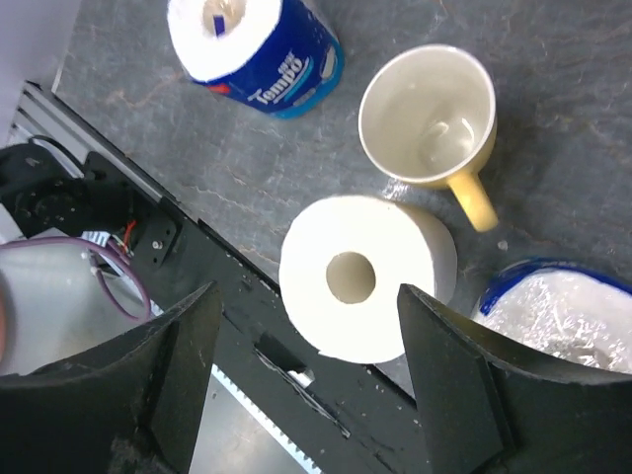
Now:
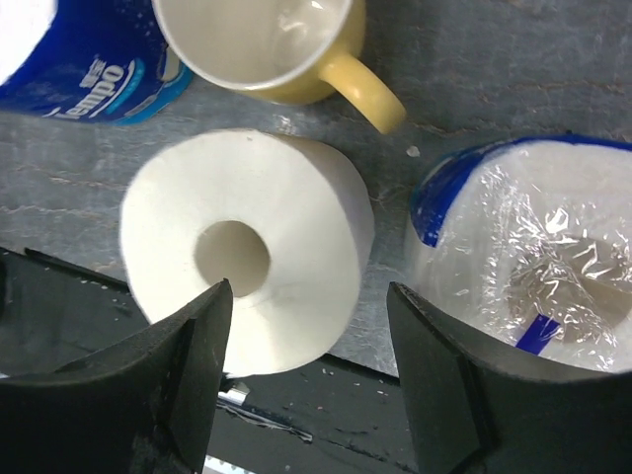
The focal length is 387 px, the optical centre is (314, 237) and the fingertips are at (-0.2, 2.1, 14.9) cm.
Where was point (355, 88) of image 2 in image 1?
[467, 196]
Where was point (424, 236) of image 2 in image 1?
[481, 307]
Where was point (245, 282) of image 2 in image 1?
[353, 294]
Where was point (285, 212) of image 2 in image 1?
[395, 260]
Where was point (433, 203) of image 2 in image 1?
[496, 288]
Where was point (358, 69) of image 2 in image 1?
[474, 185]
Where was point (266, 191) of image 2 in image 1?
[387, 243]
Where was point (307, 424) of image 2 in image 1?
[349, 423]
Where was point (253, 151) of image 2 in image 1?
[388, 216]
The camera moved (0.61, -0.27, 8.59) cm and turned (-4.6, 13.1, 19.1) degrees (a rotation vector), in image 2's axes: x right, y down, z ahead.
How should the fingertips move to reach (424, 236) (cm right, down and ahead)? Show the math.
Same point in image 1: (481, 307)
Lens distortion: small
Without the rotation = (481, 307) rotated by (4.6, -13.1, -19.1) degrees = (392, 232)
Disparity in x = 392 - 424 = -32 px
Pixels from centre = 392 - 314 = 78 px
Depth = (focal length * move right - pixels from centre * move ahead) / disparity = (387 * 0.61 - 78 * 8.59) / (-32) = (236.07 - 670.02) / (-32) = -433.95 / (-32) = 13.6 cm
Right of the camera = (x - centre x) * depth / focal length = (424 - 314) * 13.6 / 387 = 3.9 cm
Down from the camera = (y - centre y) * depth / focal length = (236 - 237) * 13.6 / 387 = 0.0 cm
From the fingertips = (right, down, depth) - fingertips = (3.9, 0.0, 13.6) - (-0.2, 2.1, 14.9) = (4.1, -2.1, -1.3) cm
Is that point where the fingertips would close? no
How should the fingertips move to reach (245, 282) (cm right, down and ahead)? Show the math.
Same point in image 1: (353, 294)
Lens distortion: small
Without the rotation = (353, 294) rotated by (4.6, -13.1, -19.1) degrees = (277, 262)
Disparity in x = 277 - 245 = 32 px
Pixels from centre = 277 - 314 = -37 px
Depth = (focal length * move right - pixels from centre * move ahead) / disparity = (387 * 0.61 - (-37) * 8.59) / 32 = (236.07 - (-317.83)) / 32 = 553.9 / 32 = 17.3 cm
Right of the camera = (x - centre x) * depth / focal length = (245 - 314) * 17.3 / 387 = -3.1 cm
Down from the camera = (y - centre y) * depth / focal length = (282 - 237) * 17.3 / 387 = 2.0 cm
From the fingertips = (right, down, depth) - fingertips = (-3.1, 2.0, 17.3) - (-0.2, 2.1, 14.9) = (-2.9, -0.1, 2.4) cm
Is that point where the fingertips would close? no
